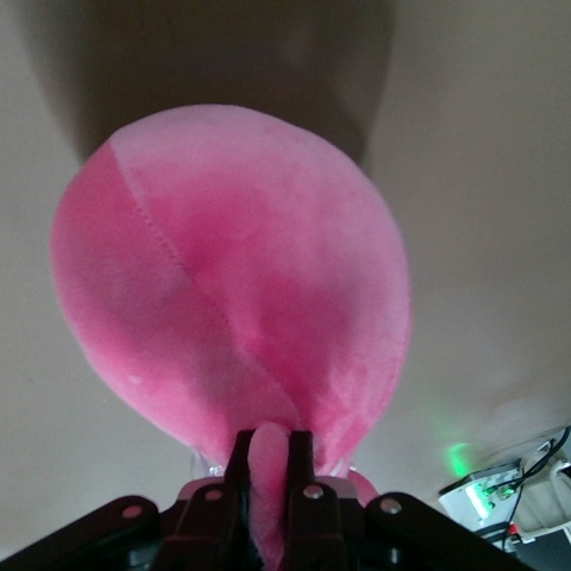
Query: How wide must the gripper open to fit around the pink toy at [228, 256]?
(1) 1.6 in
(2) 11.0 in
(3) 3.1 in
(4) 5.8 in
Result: (4)
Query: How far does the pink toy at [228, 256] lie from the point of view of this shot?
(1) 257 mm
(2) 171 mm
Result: (2)
